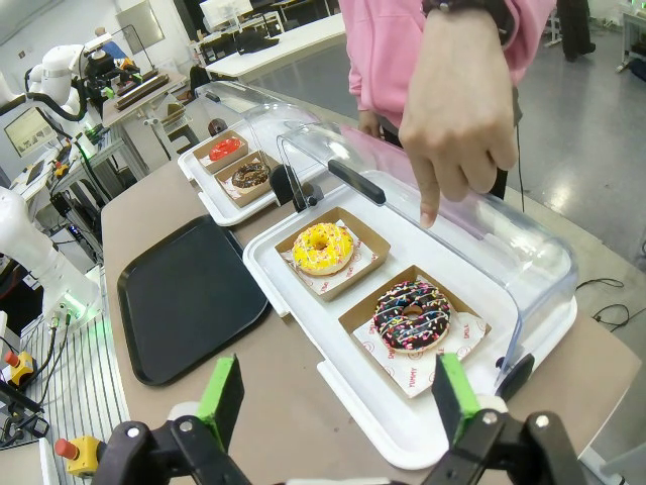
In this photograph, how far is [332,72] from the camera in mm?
3281

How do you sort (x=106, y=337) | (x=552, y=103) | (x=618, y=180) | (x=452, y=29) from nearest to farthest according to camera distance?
(x=452, y=29) → (x=106, y=337) → (x=618, y=180) → (x=552, y=103)

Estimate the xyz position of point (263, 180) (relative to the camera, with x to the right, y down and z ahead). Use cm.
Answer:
(-12.5, -14.8, 75.2)

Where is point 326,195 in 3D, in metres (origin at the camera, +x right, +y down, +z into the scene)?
(0.006, -0.100, 0.654)

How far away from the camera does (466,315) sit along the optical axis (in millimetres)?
413

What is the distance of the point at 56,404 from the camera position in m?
0.68

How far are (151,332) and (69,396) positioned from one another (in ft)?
1.34

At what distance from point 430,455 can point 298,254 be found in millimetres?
342

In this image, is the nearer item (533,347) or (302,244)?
(533,347)

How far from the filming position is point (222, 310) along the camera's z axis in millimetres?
563

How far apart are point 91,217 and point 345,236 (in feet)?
8.04

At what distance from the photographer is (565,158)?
5.895 feet

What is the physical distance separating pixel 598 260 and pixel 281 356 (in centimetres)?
151.8

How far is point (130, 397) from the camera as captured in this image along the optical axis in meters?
0.49

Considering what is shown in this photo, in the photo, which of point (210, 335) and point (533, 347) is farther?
point (210, 335)

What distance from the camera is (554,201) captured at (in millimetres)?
1617

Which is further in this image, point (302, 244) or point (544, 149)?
point (544, 149)

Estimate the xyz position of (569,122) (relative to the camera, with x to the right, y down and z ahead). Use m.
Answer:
(1.713, -0.889, 2.011)

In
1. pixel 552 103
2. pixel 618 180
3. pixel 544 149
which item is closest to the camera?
pixel 618 180

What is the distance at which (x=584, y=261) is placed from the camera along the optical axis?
1.31 meters

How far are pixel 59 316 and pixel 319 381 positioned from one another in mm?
836

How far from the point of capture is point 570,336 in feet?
1.21

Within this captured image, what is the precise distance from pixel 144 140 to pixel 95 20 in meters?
2.94
